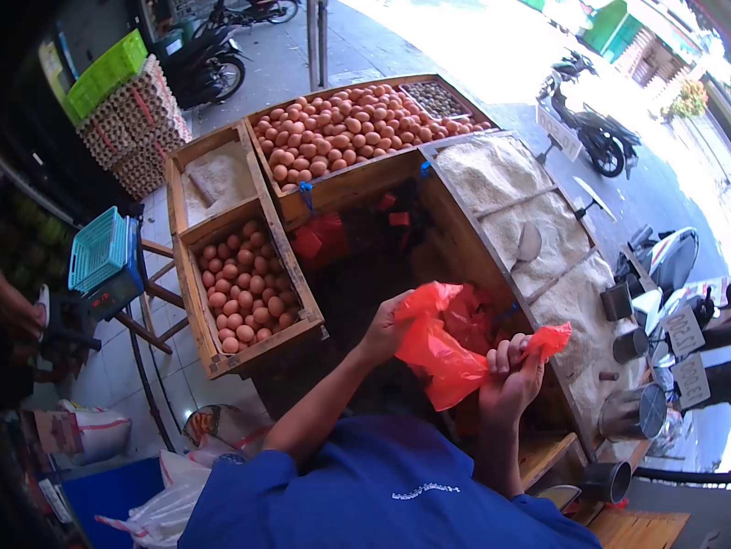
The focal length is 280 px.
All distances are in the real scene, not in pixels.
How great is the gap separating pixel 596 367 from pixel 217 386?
1.788m

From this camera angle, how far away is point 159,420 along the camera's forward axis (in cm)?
122.5

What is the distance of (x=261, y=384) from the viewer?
124.9 centimetres

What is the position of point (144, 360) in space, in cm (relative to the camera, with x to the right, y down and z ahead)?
(-142.5, 50.9, 131.0)

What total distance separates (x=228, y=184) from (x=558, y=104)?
11.433 ft

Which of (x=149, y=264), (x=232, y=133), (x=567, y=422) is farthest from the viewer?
(x=149, y=264)

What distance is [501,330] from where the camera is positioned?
0.849 m

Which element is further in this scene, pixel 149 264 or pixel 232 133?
pixel 149 264

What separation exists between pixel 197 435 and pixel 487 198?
150.6 centimetres

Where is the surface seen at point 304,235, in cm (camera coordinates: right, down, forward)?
(-21.1, -13.3, 94.4)

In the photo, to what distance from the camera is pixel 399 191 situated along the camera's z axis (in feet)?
3.389

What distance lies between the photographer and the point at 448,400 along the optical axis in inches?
18.07

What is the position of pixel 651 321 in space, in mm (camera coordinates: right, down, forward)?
(1457, 229, 859)

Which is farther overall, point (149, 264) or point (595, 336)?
point (149, 264)

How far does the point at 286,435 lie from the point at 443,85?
1501 mm

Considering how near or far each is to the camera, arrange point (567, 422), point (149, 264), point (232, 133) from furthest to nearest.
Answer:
point (149, 264), point (232, 133), point (567, 422)

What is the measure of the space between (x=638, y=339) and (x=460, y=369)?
2.627 ft

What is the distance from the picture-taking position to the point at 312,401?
365 mm

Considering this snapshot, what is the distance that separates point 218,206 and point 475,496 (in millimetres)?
1045

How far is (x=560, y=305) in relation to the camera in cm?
69.0

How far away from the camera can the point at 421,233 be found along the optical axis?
113.8cm

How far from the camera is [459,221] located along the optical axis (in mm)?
833
